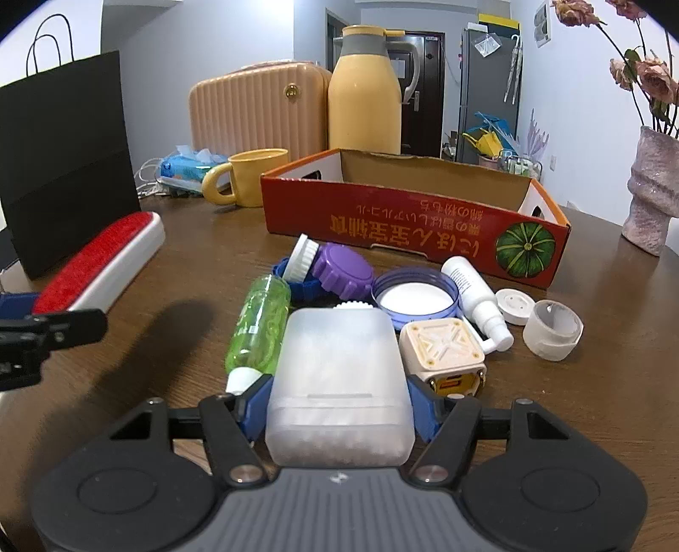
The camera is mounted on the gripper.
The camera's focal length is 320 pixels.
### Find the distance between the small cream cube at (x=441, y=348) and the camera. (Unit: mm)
Approx. 165 mm.

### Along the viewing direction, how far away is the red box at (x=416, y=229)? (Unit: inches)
Approx. 11.5 in.

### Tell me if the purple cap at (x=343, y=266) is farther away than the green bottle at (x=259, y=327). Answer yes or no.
Yes.

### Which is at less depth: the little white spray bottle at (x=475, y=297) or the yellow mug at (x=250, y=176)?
The little white spray bottle.

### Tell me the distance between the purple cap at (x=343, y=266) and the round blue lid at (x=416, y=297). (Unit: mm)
Approx. 63 mm.

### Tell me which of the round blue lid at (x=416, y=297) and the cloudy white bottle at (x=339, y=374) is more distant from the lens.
The round blue lid.

